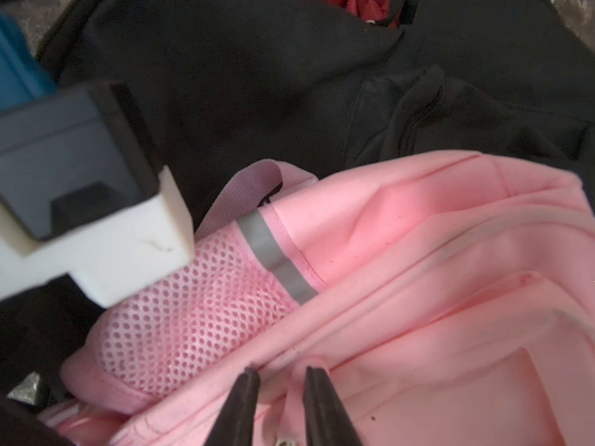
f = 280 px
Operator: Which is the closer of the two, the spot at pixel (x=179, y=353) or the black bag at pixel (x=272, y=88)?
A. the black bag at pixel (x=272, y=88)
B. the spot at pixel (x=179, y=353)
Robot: B
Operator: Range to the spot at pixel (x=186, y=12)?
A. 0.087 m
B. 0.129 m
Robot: B
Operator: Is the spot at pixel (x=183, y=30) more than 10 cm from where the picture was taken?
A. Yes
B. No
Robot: A
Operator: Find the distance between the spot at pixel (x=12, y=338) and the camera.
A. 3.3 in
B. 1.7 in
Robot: A
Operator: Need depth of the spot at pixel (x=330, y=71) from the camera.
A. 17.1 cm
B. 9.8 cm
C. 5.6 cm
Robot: A
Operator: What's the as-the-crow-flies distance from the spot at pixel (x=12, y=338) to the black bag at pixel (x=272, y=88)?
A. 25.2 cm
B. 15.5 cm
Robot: B
